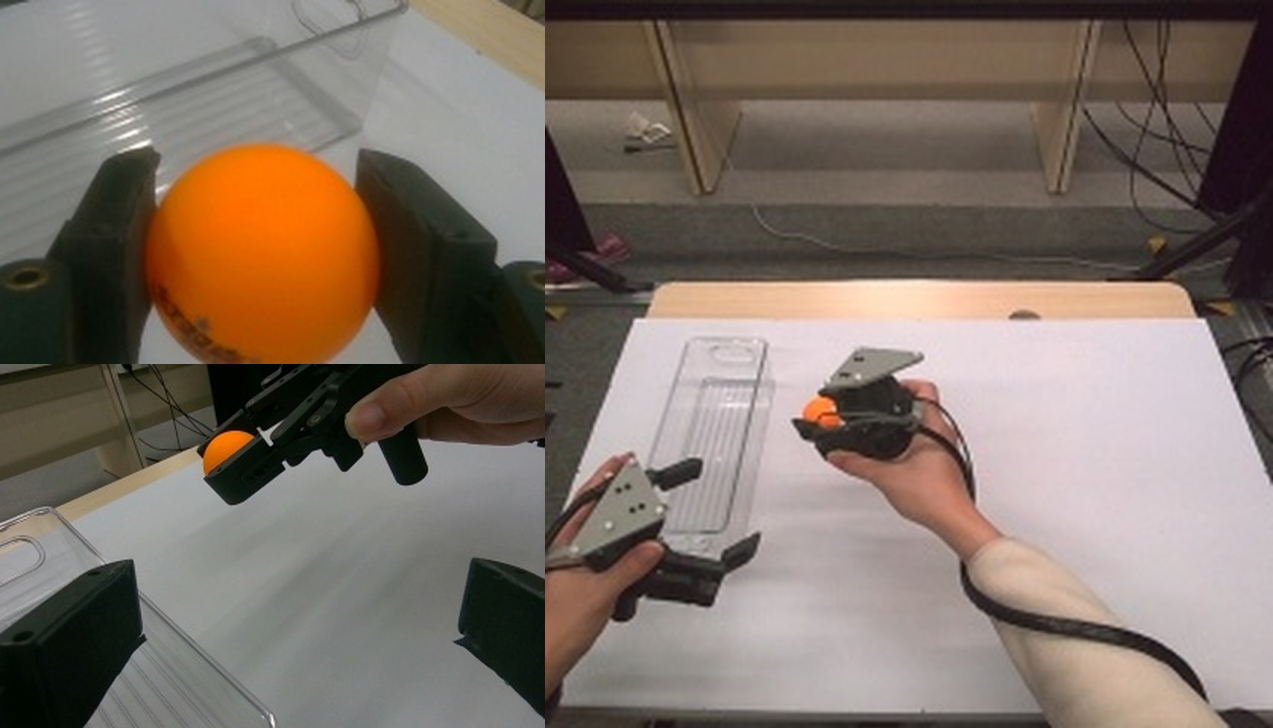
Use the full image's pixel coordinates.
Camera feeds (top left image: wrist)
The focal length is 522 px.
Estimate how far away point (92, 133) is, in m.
0.173
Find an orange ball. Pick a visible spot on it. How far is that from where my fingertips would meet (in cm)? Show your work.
Where the fingertips would meet: pixel (248, 183), depth ≈ 11.2 cm
Orange ball: pixel (261, 259), depth ≈ 7.5 cm
Forward = object depth − fingertip depth = 7.5 − 11.2 = -3.7 cm
Right of the fingertips ≈ -0.1 cm
Down from the fingertips ≈ 0.9 cm
Distance = √(forward² + right² + down²) = √((-3.7)² + (-0.1)² + 0.9²) = 3.8 cm
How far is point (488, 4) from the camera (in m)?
0.399
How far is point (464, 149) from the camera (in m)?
0.263
